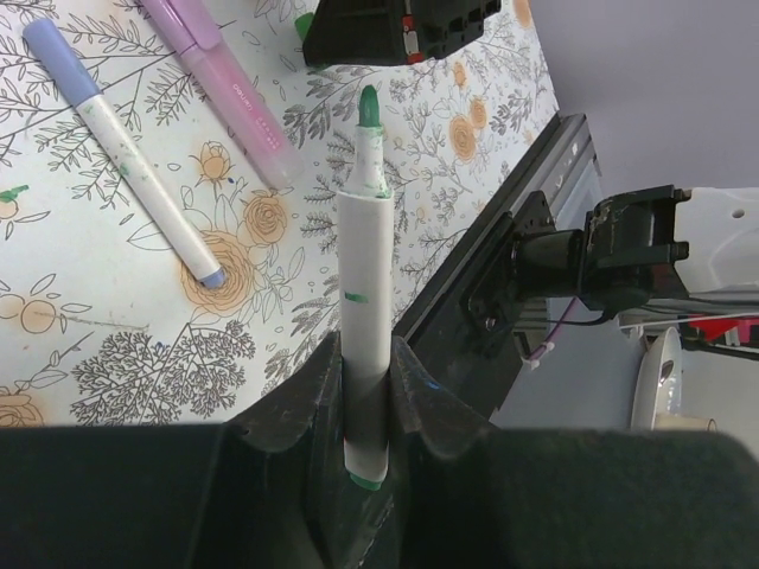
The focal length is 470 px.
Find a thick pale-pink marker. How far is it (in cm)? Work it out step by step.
Location: (225, 83)
Endpoints: (209, 96), (245, 74)
Size in the image = √((245 − 209)² + (96 − 74)²) = 42 px
True size ≈ 2.1 cm
Distance = focal length × true size / size in the image = 470 × 2.1 / 42 = 23.5 cm
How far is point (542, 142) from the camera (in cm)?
52.6
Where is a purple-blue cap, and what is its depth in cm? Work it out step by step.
Location: (63, 62)
Endpoints: (48, 70), (73, 52)
Size in the image = √((73 − 48)² + (70 − 52)²) = 31 px
True size ≈ 1.2 cm
Distance = focal length × true size / size in the image = 470 × 1.2 / 31 = 18.2 cm
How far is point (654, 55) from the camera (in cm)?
52.5
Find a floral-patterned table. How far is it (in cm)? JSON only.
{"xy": [71, 332], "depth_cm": 18.4}
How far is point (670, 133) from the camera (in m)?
0.57
